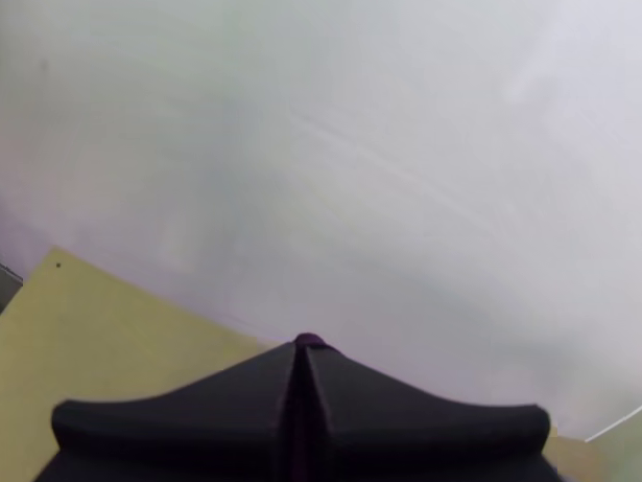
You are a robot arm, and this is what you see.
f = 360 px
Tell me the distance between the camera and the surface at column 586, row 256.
0.450 metres
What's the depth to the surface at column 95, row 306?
0.364 metres
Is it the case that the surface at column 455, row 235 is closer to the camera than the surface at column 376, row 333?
yes
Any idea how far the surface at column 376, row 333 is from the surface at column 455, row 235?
0.221 metres
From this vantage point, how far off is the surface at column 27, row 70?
0.367 metres
